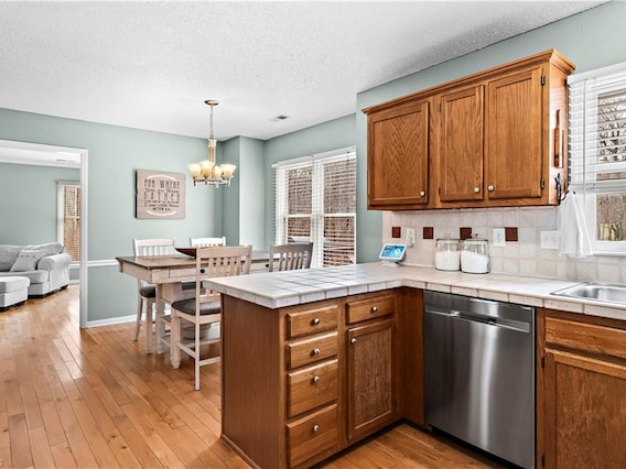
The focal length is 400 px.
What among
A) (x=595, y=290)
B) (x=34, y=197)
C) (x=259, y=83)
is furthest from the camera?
(x=34, y=197)

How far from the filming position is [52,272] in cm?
685

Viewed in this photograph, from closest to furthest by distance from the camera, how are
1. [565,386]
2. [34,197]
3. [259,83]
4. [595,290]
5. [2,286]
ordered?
1. [565,386]
2. [595,290]
3. [259,83]
4. [2,286]
5. [34,197]

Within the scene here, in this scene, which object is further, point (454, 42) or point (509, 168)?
point (454, 42)

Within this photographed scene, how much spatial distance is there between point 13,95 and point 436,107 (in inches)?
152

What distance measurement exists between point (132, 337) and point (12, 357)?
1051 millimetres

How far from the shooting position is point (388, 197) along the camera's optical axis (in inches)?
115

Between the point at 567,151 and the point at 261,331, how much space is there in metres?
1.93

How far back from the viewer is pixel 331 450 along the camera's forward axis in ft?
6.78

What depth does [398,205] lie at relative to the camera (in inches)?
113

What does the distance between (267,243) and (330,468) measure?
388cm

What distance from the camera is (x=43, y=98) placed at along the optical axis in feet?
12.8

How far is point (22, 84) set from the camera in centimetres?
349

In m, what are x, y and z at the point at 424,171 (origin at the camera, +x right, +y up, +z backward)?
(0.74, 0.42, -2.69)

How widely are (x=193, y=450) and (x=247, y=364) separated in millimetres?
613

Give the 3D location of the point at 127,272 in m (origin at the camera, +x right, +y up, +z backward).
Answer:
(-1.74, -0.36, -3.76)

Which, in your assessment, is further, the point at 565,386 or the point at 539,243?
the point at 539,243

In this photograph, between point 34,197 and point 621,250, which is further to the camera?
point 34,197

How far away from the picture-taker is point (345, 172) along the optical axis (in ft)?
15.0

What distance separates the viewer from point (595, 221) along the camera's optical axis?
90.7 inches

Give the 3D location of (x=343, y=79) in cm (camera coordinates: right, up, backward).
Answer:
(26, 132, -342)

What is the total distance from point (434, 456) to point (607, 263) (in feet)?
4.59

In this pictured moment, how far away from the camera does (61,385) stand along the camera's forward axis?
301 cm
